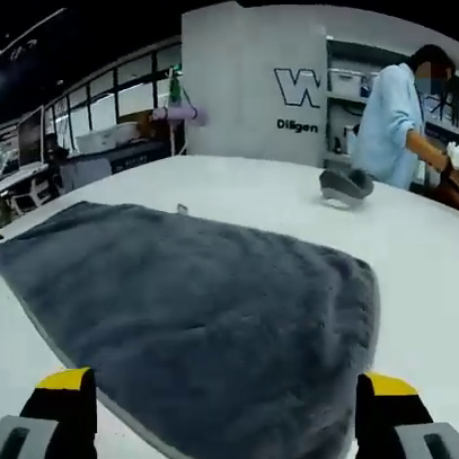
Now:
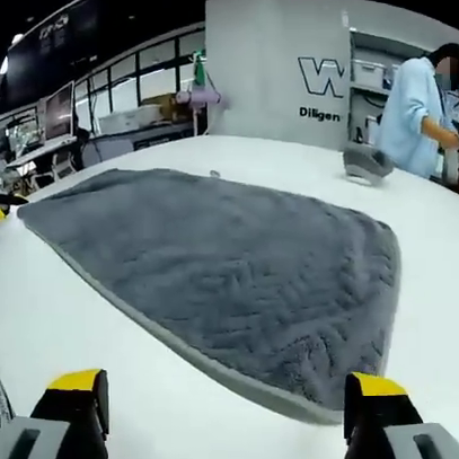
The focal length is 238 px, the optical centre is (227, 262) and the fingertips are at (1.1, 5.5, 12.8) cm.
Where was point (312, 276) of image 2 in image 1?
[278, 344]
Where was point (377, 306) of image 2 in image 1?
[348, 376]
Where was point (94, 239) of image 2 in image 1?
[57, 295]
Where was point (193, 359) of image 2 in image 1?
[158, 447]
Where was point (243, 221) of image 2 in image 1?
[207, 272]
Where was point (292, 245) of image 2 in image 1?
[258, 302]
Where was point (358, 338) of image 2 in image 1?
[322, 421]
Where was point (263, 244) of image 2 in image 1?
[227, 302]
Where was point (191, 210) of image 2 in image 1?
[155, 258]
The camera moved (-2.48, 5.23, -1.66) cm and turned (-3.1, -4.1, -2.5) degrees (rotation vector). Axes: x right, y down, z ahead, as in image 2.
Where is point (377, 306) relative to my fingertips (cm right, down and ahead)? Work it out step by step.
Match in image 1: (348, 376)
Lens distortion: too large to triangulate
Estimated depth ≈ 18.1 cm
Right of the camera ≈ 13.5 cm
Down from the camera ≈ 4.0 cm
Offset = (right, down, depth) - fingertips = (13.5, 4.0, 18.1) - (1.1, 5.5, 12.8) = (12.4, -1.5, 5.3) cm
If I closed now, would that point be between the fingertips? no
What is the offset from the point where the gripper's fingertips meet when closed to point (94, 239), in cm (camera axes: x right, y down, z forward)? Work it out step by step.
Match in image 1: (57, 295)
Lens distortion: too large to triangulate
Estimated depth ≈ 28.6 cm
Right of the camera ≈ -18.1 cm
Down from the camera ≈ -3.0 cm
Offset = (right, down, depth) - fingertips = (-18.1, -3.0, 28.6) - (1.1, 5.5, 12.8) = (-19.2, -8.5, 15.8) cm
If I closed now, would that point be between the fingertips? no
